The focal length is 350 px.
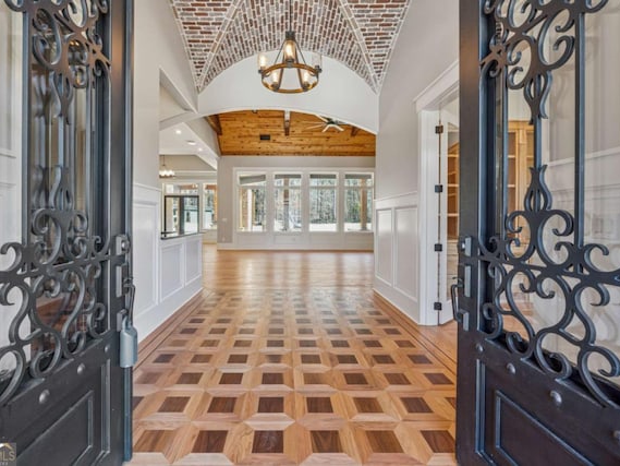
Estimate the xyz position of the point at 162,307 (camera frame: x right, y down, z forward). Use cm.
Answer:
(-150, 75, 349)

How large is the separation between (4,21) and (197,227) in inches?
565

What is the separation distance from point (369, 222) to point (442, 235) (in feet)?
27.4

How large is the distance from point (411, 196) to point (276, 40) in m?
2.87

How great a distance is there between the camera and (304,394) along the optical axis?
7.09 feet

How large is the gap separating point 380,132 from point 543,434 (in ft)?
14.8

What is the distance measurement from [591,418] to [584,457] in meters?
0.13

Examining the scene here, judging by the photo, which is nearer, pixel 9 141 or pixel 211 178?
pixel 9 141

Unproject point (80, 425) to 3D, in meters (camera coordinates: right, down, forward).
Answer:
(-0.77, 0.64, 1.13)

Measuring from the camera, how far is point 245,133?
33.8 feet

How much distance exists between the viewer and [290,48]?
3.85m

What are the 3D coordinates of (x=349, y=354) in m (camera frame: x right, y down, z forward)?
(0.31, 0.98, 2.86)

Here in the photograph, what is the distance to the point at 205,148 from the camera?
9686mm

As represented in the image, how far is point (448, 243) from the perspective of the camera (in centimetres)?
386

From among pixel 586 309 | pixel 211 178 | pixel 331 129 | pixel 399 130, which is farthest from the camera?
pixel 211 178

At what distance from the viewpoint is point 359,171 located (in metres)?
11.8

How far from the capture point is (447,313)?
370 cm

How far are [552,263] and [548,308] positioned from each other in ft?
1.62

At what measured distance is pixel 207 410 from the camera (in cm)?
195

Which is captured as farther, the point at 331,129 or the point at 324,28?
the point at 331,129

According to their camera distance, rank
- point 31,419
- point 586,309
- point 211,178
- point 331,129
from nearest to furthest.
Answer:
point 31,419 < point 586,309 < point 331,129 < point 211,178

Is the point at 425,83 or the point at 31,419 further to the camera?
the point at 425,83

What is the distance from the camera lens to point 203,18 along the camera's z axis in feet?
13.0
